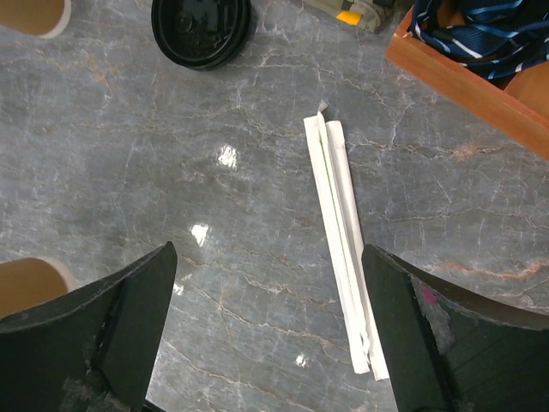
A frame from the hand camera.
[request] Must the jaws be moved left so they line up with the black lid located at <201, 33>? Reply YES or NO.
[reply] YES
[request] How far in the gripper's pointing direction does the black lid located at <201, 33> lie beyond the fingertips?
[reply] The black lid located at <201, 33>: 24.2 centimeters.
